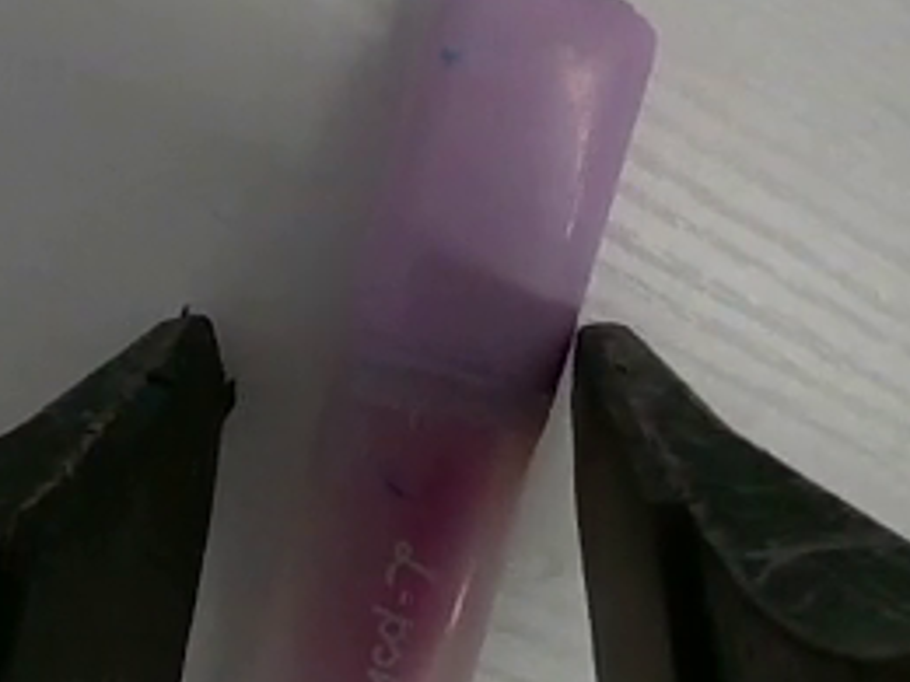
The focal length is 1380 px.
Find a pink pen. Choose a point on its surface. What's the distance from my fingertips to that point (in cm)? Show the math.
Where the fingertips would meet: pixel (389, 353), depth ≈ 14.9 cm
Pink pen: pixel (530, 64), depth ≈ 14.3 cm
Forward = object depth - fingertip depth = 14.3 - 14.9 = -0.6 cm
Right of the fingertips ≈ 1.5 cm
Down from the fingertips ≈ -3.1 cm
Total distance = √(forward² + right² + down²) = √((-0.6)² + 1.5² + (-3.1)²) = 3.5 cm
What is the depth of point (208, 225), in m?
0.147
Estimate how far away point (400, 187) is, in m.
0.145
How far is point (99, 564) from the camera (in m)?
0.103
